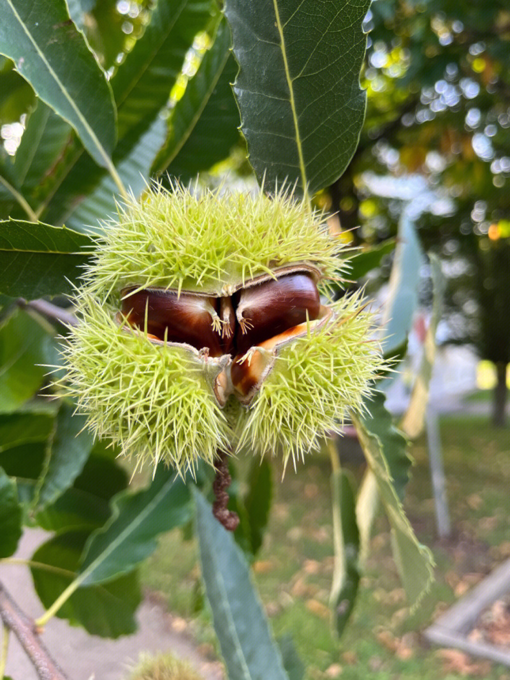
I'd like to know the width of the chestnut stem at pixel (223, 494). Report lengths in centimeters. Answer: 0.4 cm.
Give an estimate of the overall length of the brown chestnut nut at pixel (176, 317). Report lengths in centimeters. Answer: 2.7 cm.
